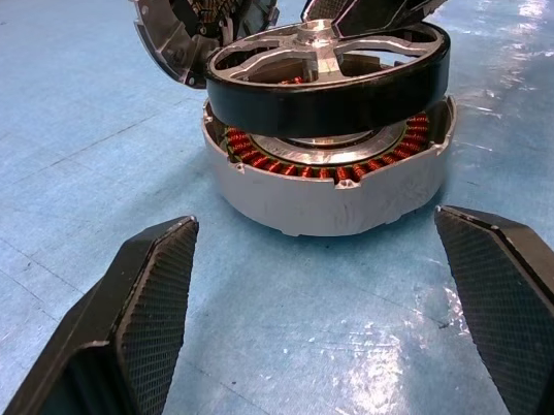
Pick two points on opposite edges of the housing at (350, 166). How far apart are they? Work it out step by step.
Actual size ≈ 7.7 cm
Endpoints: (212, 169), (447, 165)
Size in pixels = √((447 − 212)² + (169 − 165)²) = 235 px
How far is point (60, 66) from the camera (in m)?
0.272
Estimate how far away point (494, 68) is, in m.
0.234
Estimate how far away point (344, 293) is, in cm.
12.4
